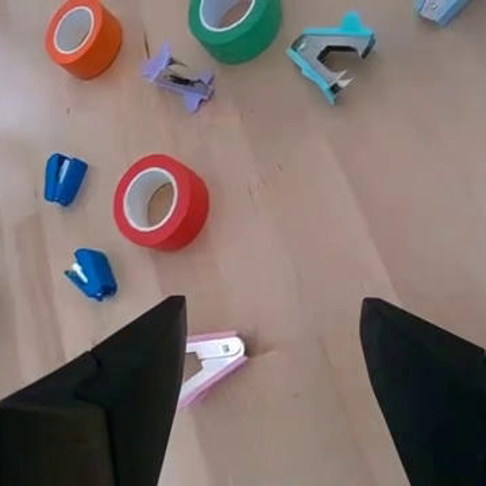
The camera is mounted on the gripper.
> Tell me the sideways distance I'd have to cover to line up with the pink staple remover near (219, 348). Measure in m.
0.022 meters to the left.
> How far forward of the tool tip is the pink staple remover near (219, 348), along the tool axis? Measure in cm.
12.4 centimeters.
